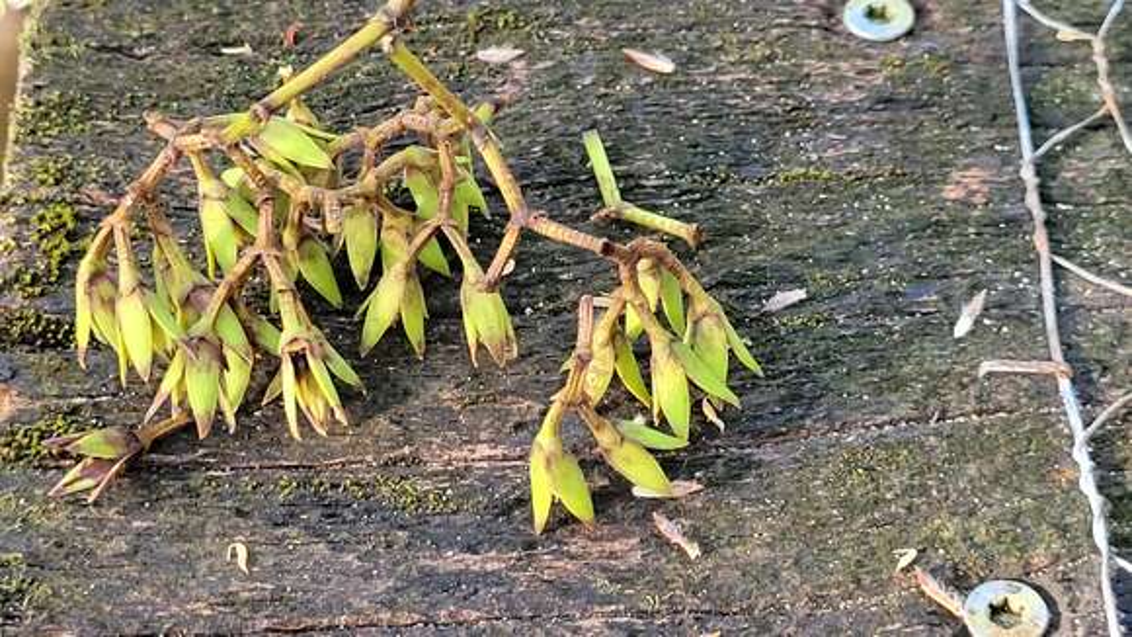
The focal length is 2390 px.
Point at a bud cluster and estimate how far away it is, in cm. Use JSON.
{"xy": [387, 258], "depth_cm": 34.7}
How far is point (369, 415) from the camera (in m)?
0.343
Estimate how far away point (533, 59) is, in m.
0.386
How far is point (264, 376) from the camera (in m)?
0.346
